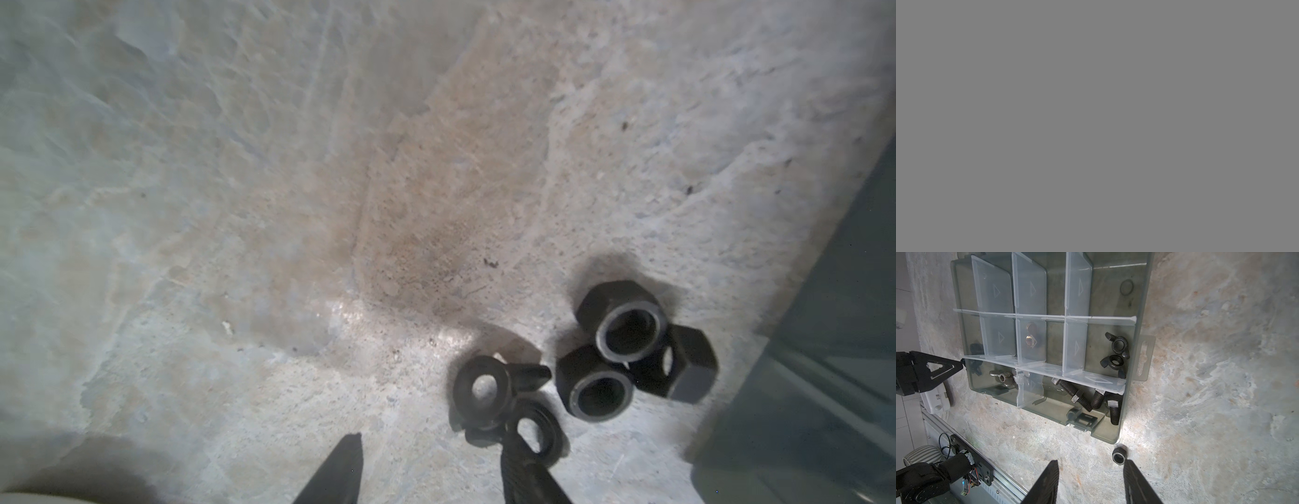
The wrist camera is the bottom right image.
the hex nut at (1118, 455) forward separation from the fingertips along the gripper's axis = 3.6 inches
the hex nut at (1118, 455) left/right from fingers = right 1.8 inches
